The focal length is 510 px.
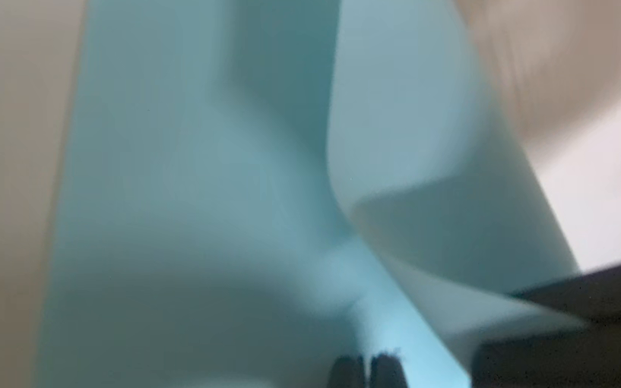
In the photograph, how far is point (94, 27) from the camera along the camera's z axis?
6.7cm

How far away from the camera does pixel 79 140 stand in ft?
0.234

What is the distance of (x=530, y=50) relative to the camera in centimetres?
10.5

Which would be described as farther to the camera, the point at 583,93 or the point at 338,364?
the point at 583,93

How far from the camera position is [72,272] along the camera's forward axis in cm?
7.7

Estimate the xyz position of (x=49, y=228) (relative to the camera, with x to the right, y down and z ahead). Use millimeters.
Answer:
(-34, 3, 74)

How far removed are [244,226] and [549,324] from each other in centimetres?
5.1

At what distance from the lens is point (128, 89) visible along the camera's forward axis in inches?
2.80

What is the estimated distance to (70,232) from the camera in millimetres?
75

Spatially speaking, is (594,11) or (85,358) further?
(594,11)

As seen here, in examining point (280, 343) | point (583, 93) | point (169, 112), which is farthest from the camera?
point (583, 93)

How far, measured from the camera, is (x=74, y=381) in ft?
0.268

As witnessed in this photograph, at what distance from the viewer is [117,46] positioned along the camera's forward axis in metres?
0.069

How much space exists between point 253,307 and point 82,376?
0.025 metres

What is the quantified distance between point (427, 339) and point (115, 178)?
7.0 cm

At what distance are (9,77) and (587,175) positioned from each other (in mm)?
125

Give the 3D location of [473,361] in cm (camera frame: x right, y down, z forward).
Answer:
(2.9, 2.6, 9.2)

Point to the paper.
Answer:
[207, 36]
